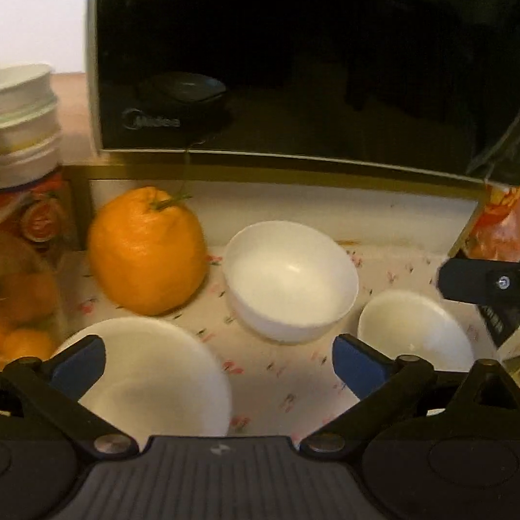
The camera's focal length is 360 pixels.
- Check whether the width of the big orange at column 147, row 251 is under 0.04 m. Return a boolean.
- false
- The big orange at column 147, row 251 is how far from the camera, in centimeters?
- That's 24.5 cm.
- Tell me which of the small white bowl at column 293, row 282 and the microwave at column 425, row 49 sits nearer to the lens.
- It's the microwave.
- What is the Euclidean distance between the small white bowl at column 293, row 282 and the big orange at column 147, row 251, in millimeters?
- Estimated: 144 mm.
